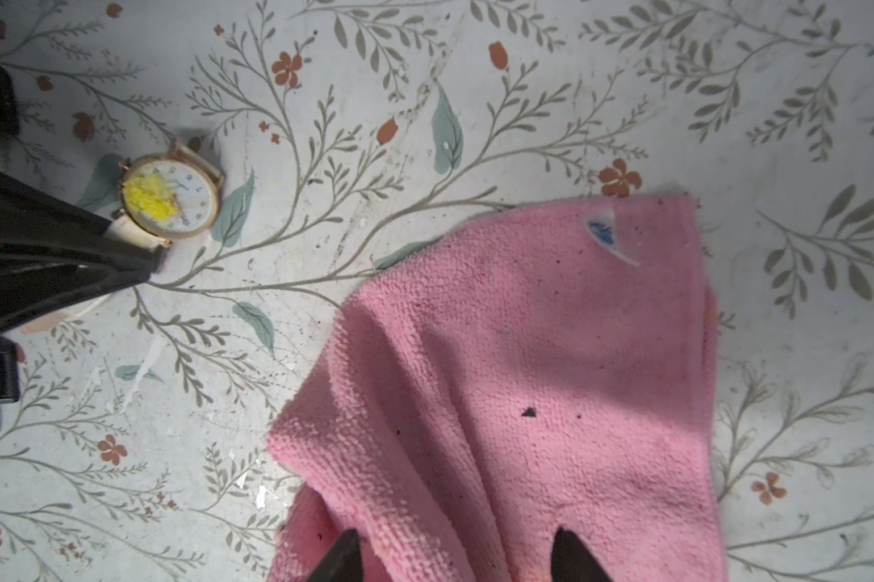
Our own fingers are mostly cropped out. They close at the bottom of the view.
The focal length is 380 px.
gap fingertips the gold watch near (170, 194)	0.17 m
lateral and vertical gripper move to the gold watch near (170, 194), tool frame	0.12 m to the left, 0.07 m up
